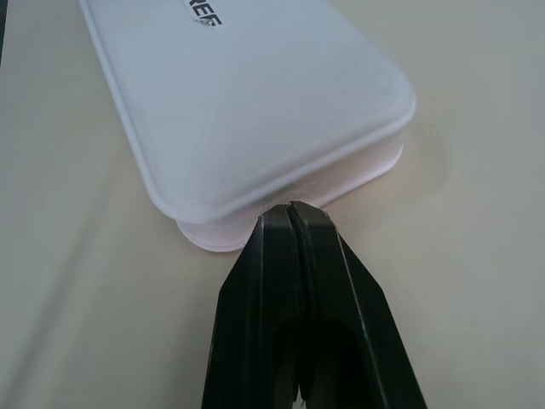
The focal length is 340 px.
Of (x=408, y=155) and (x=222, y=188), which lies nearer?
(x=222, y=188)

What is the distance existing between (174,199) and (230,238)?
0.02 metres

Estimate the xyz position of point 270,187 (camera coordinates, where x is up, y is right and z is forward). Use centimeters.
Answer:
(0.4, 0.1, 9.0)

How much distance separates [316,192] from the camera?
103mm

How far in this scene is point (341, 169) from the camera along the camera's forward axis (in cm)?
9.9

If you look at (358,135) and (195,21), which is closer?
(358,135)

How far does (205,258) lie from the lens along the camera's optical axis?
0.11 metres

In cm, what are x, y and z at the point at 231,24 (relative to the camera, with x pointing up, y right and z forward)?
(6.8, -1.4, 12.7)

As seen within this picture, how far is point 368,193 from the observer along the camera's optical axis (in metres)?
0.12

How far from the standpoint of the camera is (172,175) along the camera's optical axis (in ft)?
0.31

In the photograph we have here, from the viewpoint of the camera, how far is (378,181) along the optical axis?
12.0cm

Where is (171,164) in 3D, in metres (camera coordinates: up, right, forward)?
(0.012, -0.028, 0.098)

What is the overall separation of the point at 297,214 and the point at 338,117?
0.120 feet

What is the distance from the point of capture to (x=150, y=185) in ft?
0.32

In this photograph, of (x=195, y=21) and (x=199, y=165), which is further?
(x=195, y=21)

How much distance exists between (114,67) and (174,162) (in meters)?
0.06

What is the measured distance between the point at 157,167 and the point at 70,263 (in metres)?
0.05

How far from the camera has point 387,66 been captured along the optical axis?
0.360ft

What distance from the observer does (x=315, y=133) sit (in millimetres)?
94
